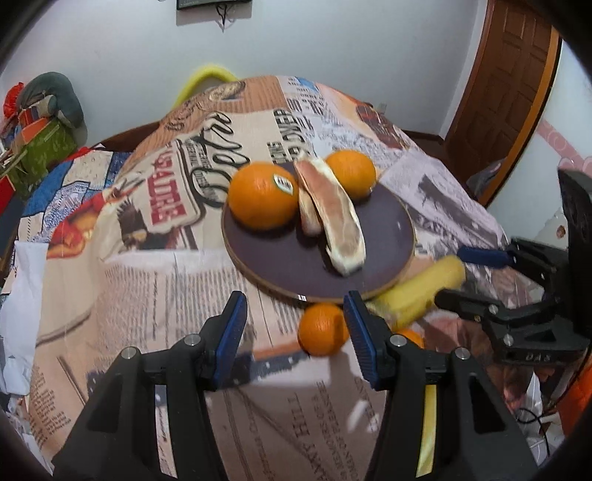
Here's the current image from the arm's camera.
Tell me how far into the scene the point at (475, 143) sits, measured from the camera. Roughly 143.5 cm
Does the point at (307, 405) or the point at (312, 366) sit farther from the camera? The point at (312, 366)
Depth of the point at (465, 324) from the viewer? Roughly 16.3 cm
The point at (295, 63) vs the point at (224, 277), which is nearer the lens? The point at (224, 277)
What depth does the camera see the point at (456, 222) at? Roughly 27.2 cm
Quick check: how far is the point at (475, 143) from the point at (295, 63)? Roughly 165.8 cm
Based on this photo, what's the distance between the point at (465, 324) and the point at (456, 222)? Roughly 16.6 cm
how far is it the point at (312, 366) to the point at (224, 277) Roughly 10.0 cm
